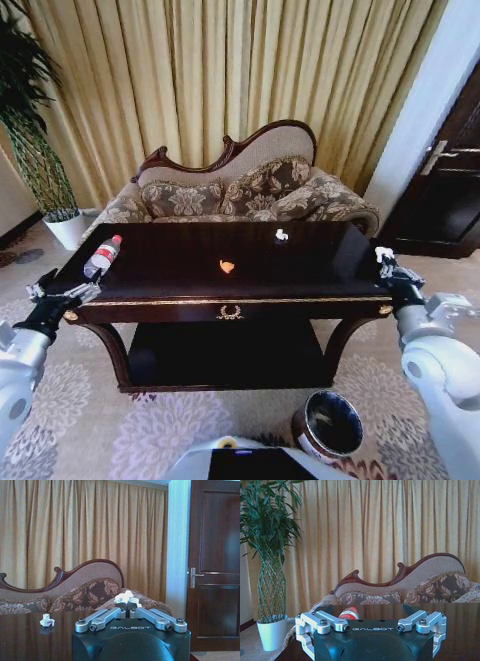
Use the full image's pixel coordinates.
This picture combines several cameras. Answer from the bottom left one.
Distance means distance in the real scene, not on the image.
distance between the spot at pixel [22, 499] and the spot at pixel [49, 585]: 1.32 m
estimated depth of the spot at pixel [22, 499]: 2.03 m
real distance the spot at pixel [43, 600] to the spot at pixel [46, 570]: 0.79 m
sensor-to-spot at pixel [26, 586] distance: 2.08 m
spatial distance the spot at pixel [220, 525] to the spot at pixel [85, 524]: 1.82 m
